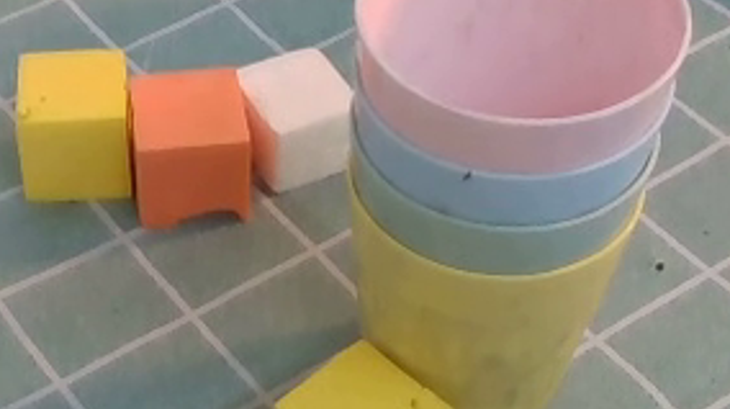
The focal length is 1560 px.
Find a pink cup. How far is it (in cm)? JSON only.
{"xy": [523, 29], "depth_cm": 40.6}
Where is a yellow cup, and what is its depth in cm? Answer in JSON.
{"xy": [489, 340], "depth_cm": 41.4}
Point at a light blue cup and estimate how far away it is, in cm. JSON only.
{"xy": [461, 191], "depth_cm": 37.3}
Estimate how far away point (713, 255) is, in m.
0.516
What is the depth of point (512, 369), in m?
0.428
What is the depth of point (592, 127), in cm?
34.6
